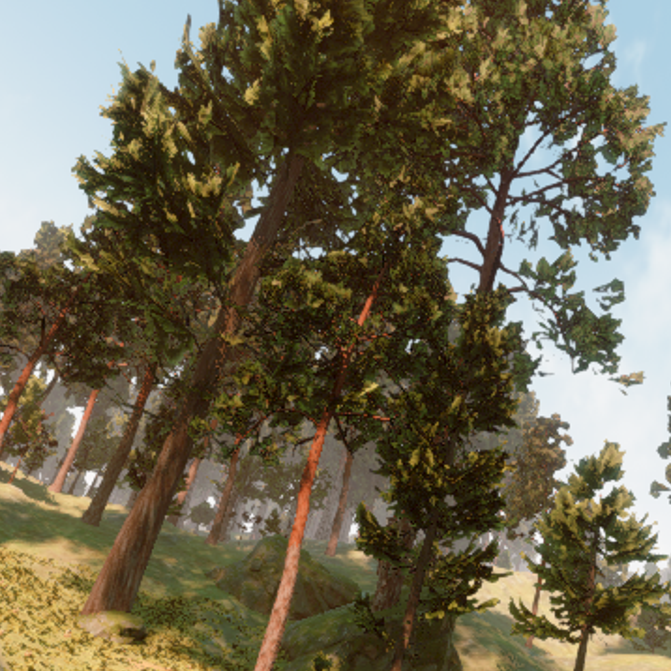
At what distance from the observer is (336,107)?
36.6 metres

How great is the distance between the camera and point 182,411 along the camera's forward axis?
32.1m

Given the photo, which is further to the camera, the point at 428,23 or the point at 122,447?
the point at 122,447

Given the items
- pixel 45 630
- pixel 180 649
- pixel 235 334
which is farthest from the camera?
pixel 235 334

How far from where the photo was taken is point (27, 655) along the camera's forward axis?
66.6 ft

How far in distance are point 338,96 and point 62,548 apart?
30870mm

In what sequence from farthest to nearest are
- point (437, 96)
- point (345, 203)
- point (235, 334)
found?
point (345, 203) → point (437, 96) → point (235, 334)

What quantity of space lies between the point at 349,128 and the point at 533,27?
42.0ft

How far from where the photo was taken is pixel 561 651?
197 ft

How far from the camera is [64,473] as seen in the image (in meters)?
59.8

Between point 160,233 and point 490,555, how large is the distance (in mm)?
22620

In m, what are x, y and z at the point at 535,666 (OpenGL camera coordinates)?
(14.38, -23.83, -38.70)

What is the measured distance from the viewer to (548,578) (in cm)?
3260

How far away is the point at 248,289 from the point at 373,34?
18735 mm

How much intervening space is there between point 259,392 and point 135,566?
1056cm

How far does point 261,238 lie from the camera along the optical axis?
37.3m

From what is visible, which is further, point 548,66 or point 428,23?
point 428,23

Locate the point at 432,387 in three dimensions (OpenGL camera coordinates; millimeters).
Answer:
(5051, -2768, -30538)

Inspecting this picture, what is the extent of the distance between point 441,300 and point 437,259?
212 centimetres

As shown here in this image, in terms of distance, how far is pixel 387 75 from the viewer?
34.8m

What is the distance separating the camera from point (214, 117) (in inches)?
1583

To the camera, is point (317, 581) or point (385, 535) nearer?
point (385, 535)

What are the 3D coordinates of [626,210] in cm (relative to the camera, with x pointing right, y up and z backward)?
(2197, 911, -4503)
